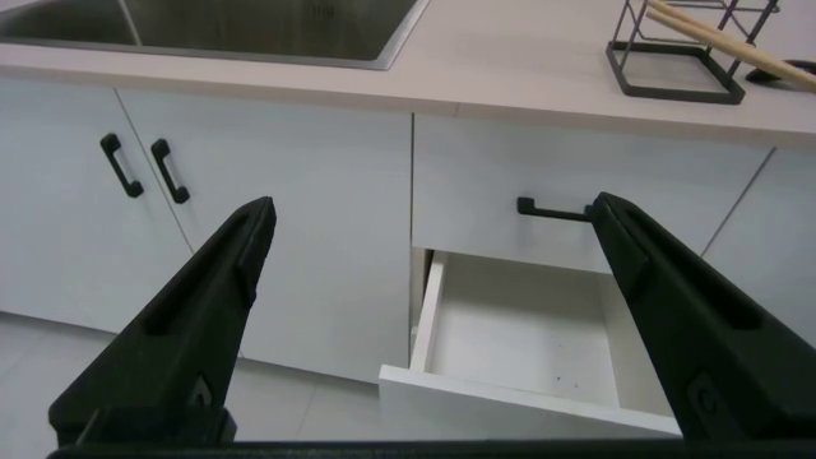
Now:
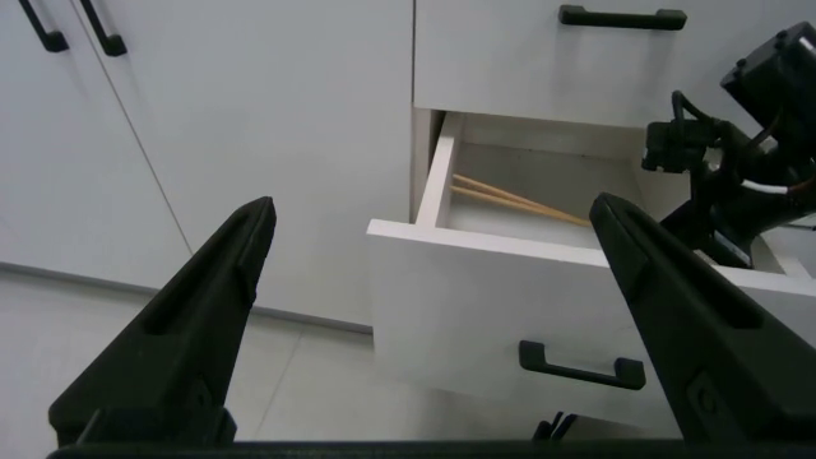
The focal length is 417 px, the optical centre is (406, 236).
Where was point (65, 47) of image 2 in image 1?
[142, 193]
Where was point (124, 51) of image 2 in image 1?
[187, 198]
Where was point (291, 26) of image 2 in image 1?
[320, 194]
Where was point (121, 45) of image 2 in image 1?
[186, 193]
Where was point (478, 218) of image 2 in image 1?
[464, 312]
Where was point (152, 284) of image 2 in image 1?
hidden
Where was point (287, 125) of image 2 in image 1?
[313, 252]
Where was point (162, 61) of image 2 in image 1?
[217, 206]
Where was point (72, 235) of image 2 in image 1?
[126, 307]
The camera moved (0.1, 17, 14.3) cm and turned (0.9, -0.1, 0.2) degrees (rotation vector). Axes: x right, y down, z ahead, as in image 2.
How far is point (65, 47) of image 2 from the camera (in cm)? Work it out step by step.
Match in image 1: (142, 193)
Lens distortion: small
With the camera's turn undone = (142, 193) rotated by (-0.9, 0.1, -0.2) degrees = (143, 201)
Shift in y = 201 − 47 = 154 px
Pixels from centre = 201 − 236 = -35 px
Depth = (focal length × move down − pixels from centre × move ahead) ÷ shift = (417 × 17 − (-35) × 14.3) ÷ 154 = (7089 − (-500.5)) ÷ 154 = 7589.5 ÷ 154 = 49.3 cm
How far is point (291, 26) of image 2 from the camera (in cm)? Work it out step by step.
Match in image 1: (320, 194)
Lens distortion: small
With the camera's turn undone = (320, 194) rotated by (-0.9, 0.1, -0.2) degrees = (321, 201)
Shift in y = 201 − 26 = 175 px
Pixels from centre = 201 − 236 = -35 px
Depth = (focal length × move down − pixels from centre × move ahead) ÷ shift = (417 × 17 − (-35) × 14.3) ÷ 175 = (7089 − (-500.5)) ÷ 175 = 7589.5 ÷ 175 = 43.4 cm
